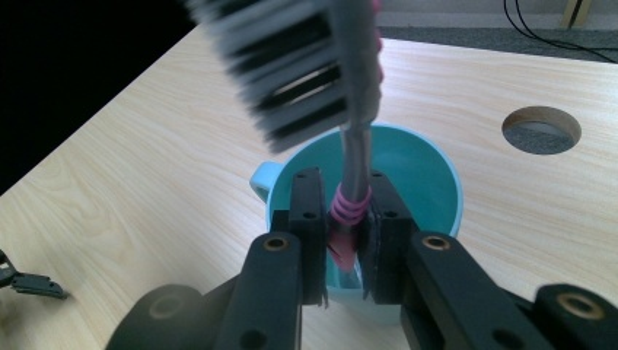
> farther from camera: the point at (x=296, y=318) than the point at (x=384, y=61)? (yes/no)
no
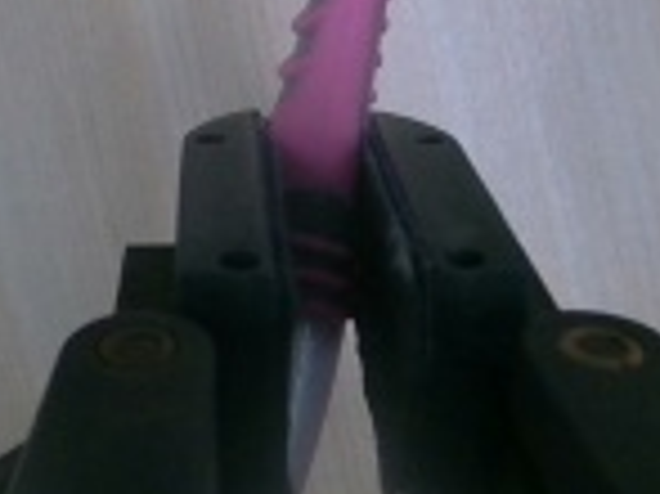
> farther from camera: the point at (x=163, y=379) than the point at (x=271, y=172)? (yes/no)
no
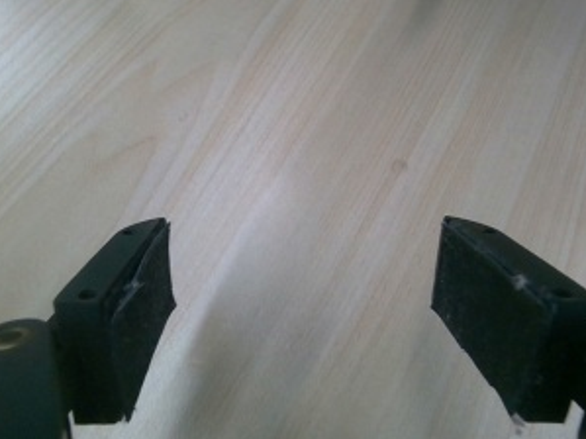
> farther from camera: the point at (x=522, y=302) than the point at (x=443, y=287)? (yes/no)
no
